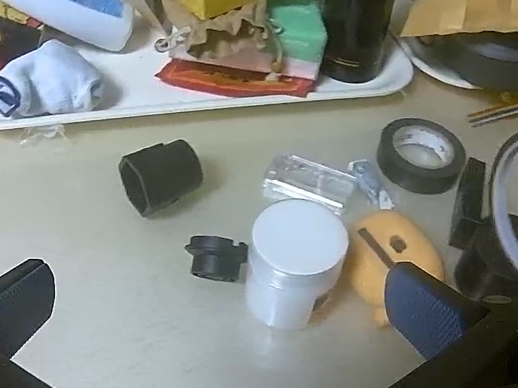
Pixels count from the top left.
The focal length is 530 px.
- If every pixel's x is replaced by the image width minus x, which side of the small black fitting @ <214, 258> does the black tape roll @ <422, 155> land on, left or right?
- Left
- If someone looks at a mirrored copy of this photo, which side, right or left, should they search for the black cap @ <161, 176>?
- Right
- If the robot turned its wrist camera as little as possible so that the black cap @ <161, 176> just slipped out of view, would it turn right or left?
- Right
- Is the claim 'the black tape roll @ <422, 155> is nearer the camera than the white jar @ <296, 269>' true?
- No
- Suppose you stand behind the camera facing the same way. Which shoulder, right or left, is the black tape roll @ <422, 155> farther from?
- Left
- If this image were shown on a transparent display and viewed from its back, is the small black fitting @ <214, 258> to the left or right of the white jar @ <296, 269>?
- Right
